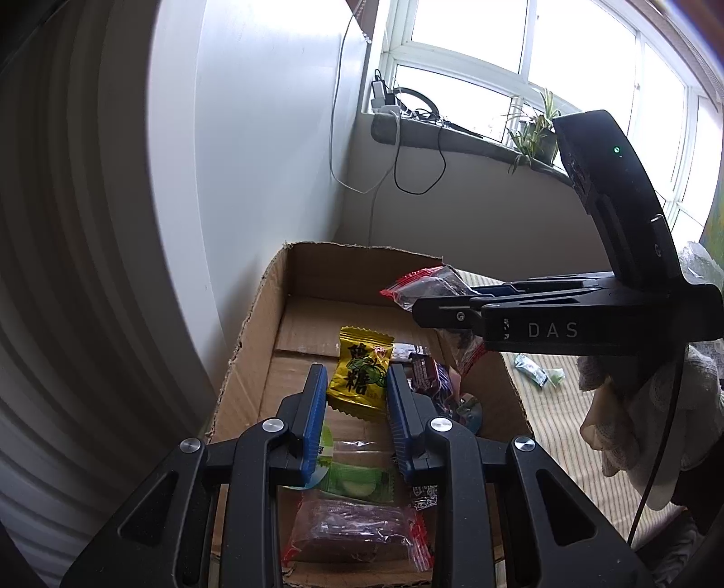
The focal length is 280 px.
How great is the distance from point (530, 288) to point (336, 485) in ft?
0.546

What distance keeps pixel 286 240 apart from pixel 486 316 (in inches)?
10.50

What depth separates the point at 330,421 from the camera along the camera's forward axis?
0.589 feet

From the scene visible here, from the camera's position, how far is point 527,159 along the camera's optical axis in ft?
1.807

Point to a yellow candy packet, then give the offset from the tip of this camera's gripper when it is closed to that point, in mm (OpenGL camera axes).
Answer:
(361,373), offset (2, 3, 13)

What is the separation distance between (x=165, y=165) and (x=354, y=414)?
0.134 meters

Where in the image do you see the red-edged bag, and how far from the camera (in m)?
(426, 285), 0.172 m

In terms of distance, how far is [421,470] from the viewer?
0.208ft

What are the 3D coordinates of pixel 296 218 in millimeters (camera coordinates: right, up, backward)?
(-76, 105, -338)

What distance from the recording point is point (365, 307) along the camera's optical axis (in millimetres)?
282

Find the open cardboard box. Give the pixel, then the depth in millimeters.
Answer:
[247, 335], 161 millimeters

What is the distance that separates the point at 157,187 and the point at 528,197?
79.5 cm

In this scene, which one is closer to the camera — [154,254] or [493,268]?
[154,254]

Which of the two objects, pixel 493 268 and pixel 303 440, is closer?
pixel 303 440

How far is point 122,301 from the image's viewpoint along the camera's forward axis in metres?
0.130

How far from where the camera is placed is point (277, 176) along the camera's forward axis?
0.240 metres

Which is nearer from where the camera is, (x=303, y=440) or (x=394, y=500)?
(x=303, y=440)

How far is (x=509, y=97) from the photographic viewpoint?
96.3cm

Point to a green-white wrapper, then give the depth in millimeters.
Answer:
[536,371], 237 millimeters

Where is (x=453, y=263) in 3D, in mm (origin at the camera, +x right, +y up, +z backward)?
(277, 106, -757)

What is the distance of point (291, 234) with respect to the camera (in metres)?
0.332
